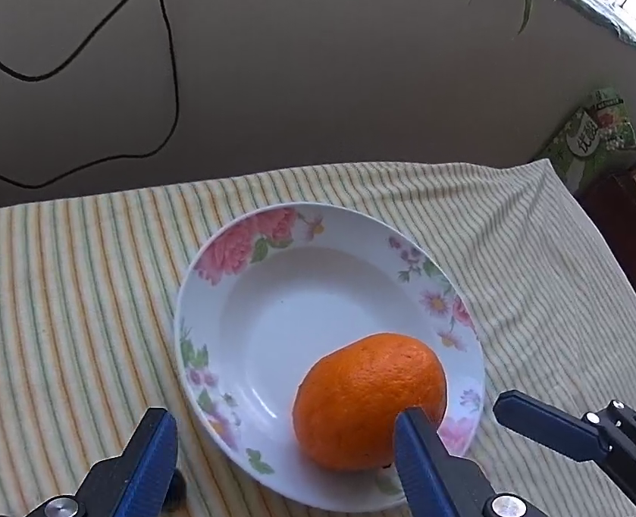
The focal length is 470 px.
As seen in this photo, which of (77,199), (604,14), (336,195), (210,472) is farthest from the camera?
(604,14)

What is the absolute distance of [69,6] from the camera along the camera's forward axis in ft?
1.037

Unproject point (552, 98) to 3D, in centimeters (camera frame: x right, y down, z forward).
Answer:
(42.8, -29.8, 74.2)

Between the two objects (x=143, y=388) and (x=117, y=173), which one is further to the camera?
(x=117, y=173)

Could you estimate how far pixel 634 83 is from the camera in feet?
2.579

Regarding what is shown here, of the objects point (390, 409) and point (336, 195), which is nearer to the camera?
point (390, 409)

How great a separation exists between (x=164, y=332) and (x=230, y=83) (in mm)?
334

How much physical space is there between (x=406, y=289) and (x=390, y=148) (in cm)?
45.4

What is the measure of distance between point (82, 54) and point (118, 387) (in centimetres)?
31.9

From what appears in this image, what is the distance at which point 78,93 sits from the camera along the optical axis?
0.395 metres

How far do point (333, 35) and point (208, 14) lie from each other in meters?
0.145

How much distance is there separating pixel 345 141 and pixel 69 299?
487mm

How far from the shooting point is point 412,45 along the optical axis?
531 mm

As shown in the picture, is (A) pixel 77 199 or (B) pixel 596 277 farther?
(B) pixel 596 277

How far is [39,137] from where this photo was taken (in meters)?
0.408

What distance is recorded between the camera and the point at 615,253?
0.809 m

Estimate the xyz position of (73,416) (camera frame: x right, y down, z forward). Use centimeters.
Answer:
(-11.8, 7.5, 19.4)

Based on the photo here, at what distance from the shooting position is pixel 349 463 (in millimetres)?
187

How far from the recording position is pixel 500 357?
0.313m

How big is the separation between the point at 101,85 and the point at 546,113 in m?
0.754

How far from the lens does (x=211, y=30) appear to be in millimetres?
411

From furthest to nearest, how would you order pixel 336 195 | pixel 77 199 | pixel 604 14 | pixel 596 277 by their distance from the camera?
pixel 604 14 > pixel 596 277 > pixel 336 195 > pixel 77 199

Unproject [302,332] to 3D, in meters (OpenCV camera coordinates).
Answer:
(-0.009, 0.042, 0.264)
